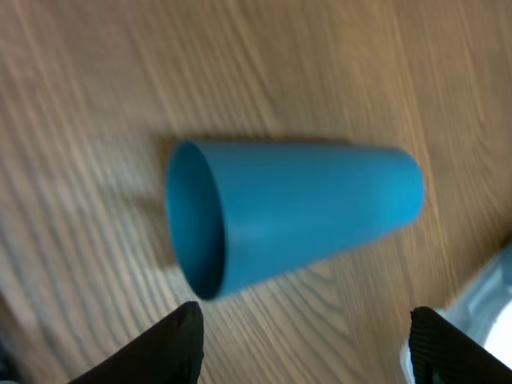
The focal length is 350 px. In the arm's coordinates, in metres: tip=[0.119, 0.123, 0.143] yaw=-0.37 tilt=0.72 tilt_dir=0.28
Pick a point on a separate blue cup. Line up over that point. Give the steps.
Separate blue cup: pixel (275, 204)
Where the gripper would land: (171, 237)
Gap right in the image: about 0.039 m
Gap up in the image: about 0.023 m
Image right, in the arm's axes = (cos(yaw), sin(yaw)) = (cos(-0.37), sin(-0.37)) = (0.932, -0.362)
Image up, in the arm's axes = (-sin(yaw), cos(yaw)) = (0.362, 0.932)
Move = gap right * image right + gap up * image up = 0.039 * (0.932, -0.362) + 0.023 * (0.362, 0.932) = (0.045, 0.007) m
New position = tip + move = (0.119, 0.123) + (0.045, 0.007) = (0.164, 0.130) m
Length of the move = sqrt(0.045^2 + 0.007^2) = 0.046 m
Lined up already (within 0.02 m)? 0.046 >= 0.02, so no
